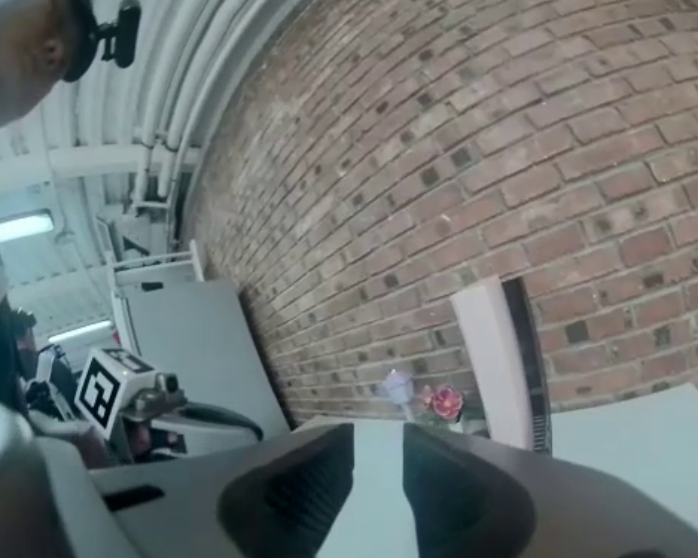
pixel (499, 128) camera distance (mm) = 359
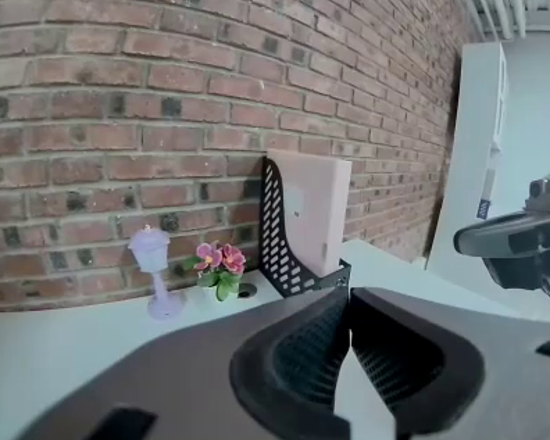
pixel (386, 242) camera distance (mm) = 950
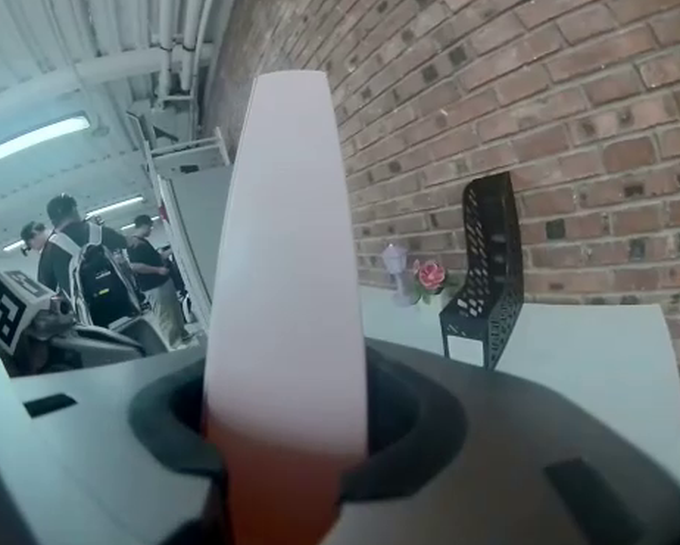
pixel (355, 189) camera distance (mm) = 751
